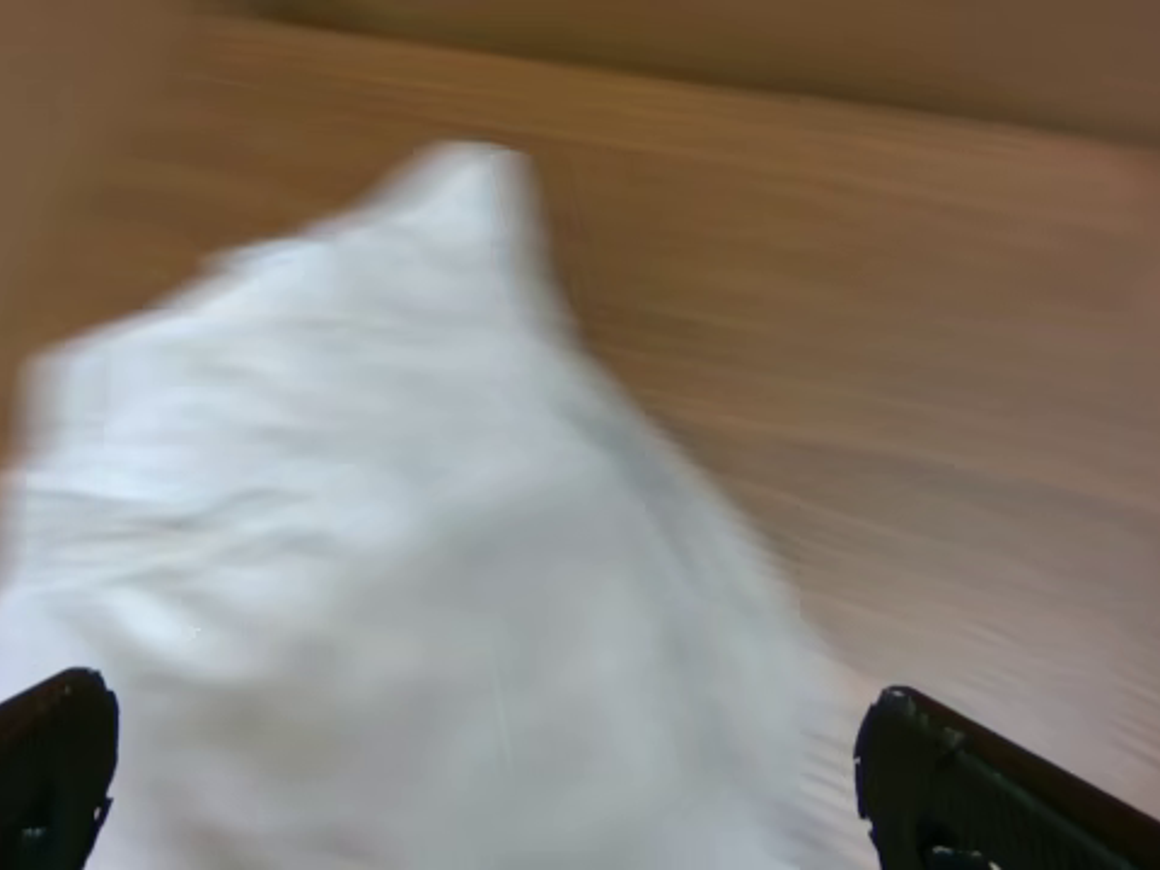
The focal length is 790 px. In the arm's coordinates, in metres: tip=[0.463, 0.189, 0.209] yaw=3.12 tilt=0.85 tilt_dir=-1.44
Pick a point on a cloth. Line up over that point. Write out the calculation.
Cloth: at (424, 605)
Going straight down, the gripper lands at: (587, 740)
Gap right in the image: about -0.063 m
Gap up in the image: about 0.050 m
Image right, in the arm's axes = (cos(yaw), sin(yaw)) = (cos(3.12), sin(3.12)) = (-1.000, 0.022)
Image up, in the arm's axes = (-sin(yaw), cos(yaw)) = (-0.022, -1.000)
Move = gap right * image right + gap up * image up = -0.063 * (-1.000, 0.022) + 0.050 * (-0.022, -1.000) = (0.062, -0.051) m
Goal = tip + move = (0.463, 0.189) + (0.062, -0.051) = (0.525, 0.138) m
Length of the move = sqrt(0.062^2 + (-0.051)^2) = 0.080 m
Lined up before the move (within 0.02 m)? 0.080 >= 0.02, so no
